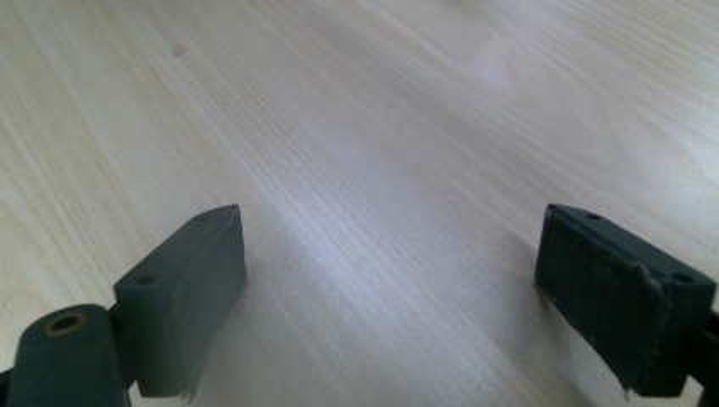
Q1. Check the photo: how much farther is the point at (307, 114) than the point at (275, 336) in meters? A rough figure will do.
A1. 0.04 m.

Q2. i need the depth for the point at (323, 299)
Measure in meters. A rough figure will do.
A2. 0.10 m.

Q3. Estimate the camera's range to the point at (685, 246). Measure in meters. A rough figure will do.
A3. 0.11 m.

